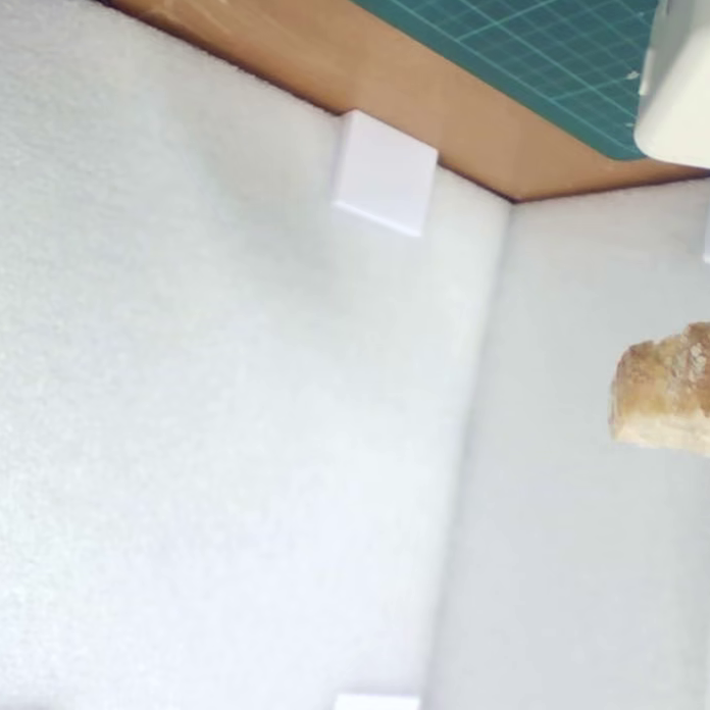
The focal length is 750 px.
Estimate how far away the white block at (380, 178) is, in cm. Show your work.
Actual size ≈ 7.4 cm
Endpoints: (371, 221), (393, 128)
Apparent size = √((393 - 371)² + (221 - 128)²) = 96 px
Depth = focal length · actual size / apparent size = 750 · 7.4 / 96 = 57.8 cm
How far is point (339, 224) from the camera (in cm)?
56.9
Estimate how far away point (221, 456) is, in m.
0.52
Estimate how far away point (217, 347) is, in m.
0.52
